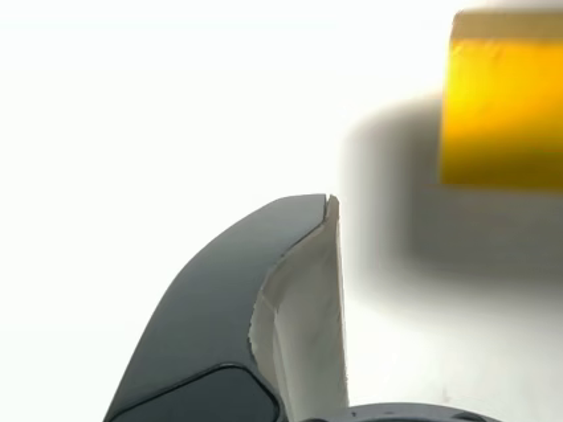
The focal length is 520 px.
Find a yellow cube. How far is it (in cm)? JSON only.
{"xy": [531, 76], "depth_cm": 12.7}
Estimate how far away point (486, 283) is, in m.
0.211
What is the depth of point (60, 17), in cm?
18.4
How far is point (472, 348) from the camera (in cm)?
23.3
